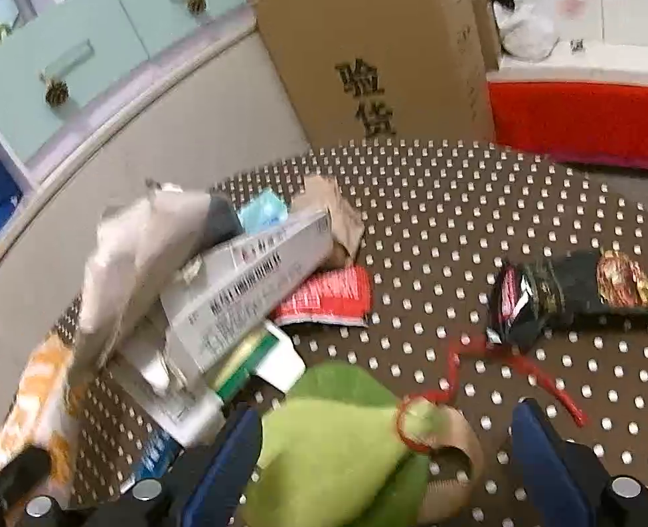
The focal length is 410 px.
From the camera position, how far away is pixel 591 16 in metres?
1.00

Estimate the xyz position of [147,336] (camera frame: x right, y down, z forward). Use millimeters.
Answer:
(-74, 28, 156)

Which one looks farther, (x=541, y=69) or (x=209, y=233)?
(x=541, y=69)

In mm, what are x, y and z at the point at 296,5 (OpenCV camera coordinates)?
(-85, -590, 803)

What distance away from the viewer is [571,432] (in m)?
0.12

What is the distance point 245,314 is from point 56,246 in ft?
1.94

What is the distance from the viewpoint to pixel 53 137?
0.64 m

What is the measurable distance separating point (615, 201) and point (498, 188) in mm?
72

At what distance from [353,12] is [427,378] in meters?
0.85

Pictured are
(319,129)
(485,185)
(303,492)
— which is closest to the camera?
(303,492)

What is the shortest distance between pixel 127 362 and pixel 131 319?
0.02 m

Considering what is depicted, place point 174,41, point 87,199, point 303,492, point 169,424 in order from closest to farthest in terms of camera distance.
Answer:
1. point 303,492
2. point 169,424
3. point 87,199
4. point 174,41

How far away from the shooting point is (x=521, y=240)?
195mm

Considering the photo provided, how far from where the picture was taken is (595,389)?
0.13m

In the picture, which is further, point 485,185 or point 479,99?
point 479,99

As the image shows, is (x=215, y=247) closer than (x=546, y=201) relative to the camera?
Yes

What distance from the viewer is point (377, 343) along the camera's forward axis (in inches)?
7.33

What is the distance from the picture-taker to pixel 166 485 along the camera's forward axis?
0.240ft

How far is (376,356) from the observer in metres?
0.18

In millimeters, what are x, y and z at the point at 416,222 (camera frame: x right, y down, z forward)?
(55, -25, 238)

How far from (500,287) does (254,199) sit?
0.720 ft

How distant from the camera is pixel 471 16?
34.99 inches

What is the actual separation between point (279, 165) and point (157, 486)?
313 millimetres
